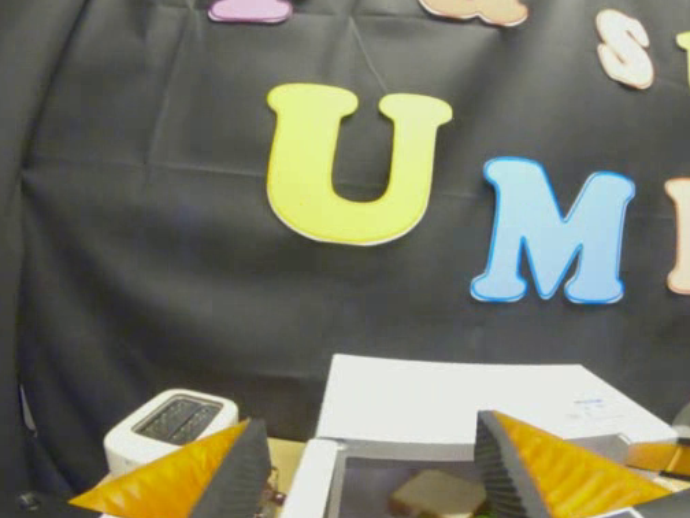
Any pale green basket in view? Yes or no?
No
